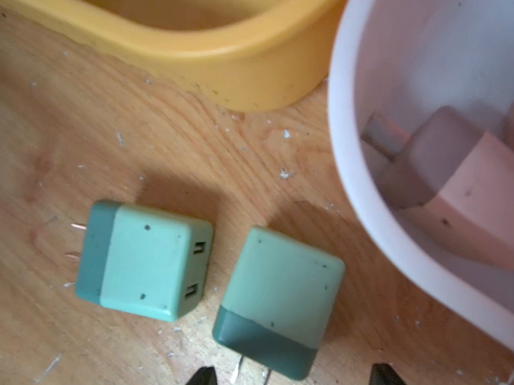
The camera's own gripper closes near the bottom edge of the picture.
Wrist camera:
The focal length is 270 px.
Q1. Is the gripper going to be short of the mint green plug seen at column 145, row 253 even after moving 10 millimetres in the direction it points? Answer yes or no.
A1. yes

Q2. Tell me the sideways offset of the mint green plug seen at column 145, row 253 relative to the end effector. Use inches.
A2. Roughly 2.4 inches to the left.

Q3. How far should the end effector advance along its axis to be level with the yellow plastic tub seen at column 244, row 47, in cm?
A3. 1.3 centimetres forward.

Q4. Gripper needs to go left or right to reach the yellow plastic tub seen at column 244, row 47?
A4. Confirmed: left.

